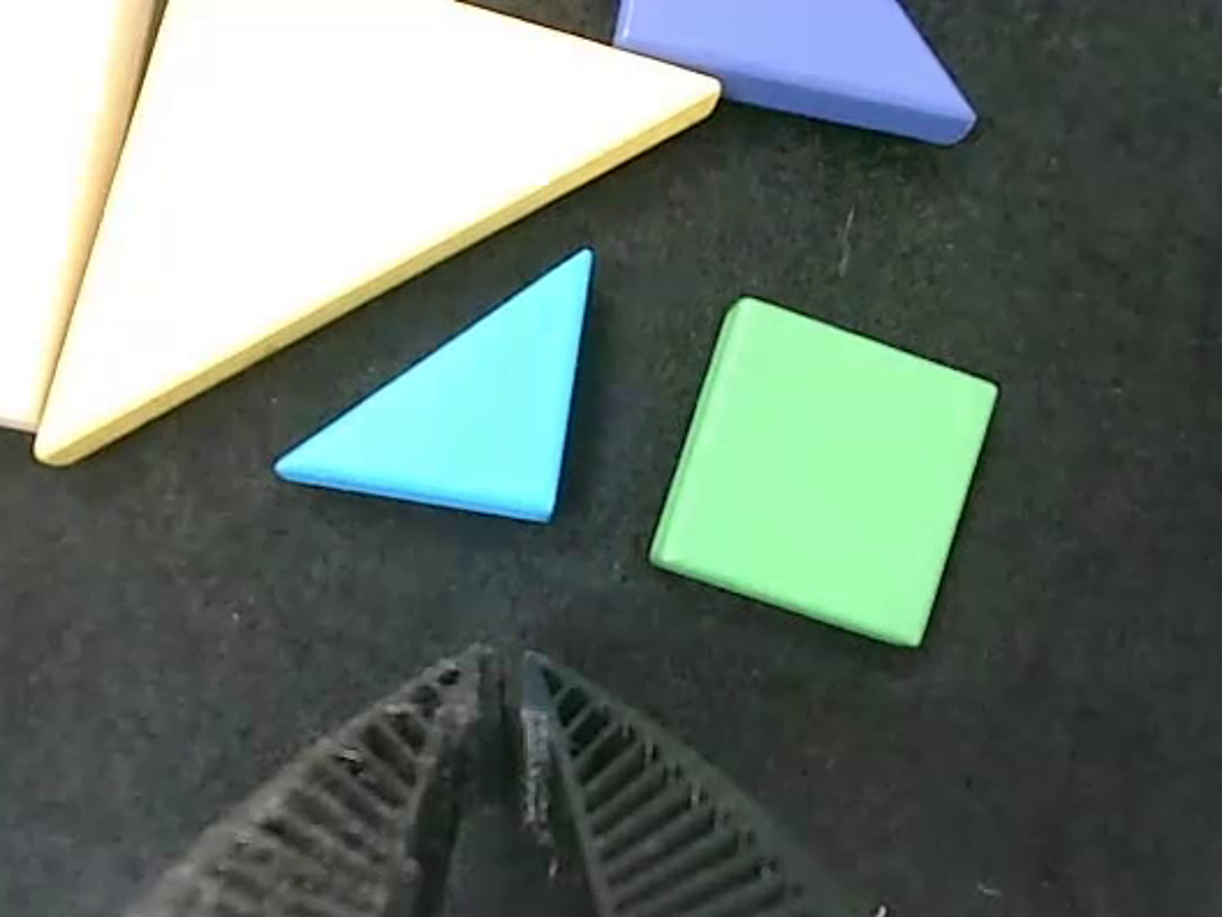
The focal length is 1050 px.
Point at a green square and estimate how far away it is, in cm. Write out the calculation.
Position in the image: (822, 466)
Edge pixels: (691, 428), (962, 517)
Size in the image = √((962 - 691)² + (517 - 428)²) = 285 px
Physical size ≈ 3.5 cm
Depth = focal length × physical size / size in the image = 1050 × 3.5 / 285 = 12.9 cm
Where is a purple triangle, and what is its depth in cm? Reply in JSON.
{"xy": [794, 54], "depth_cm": 13.6}
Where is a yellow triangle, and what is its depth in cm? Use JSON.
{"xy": [343, 160], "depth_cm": 13.2}
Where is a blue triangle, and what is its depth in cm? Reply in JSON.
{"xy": [470, 420], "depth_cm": 12.8}
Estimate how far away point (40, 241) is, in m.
0.128
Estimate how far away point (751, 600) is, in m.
0.136
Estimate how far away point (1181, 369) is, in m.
0.144
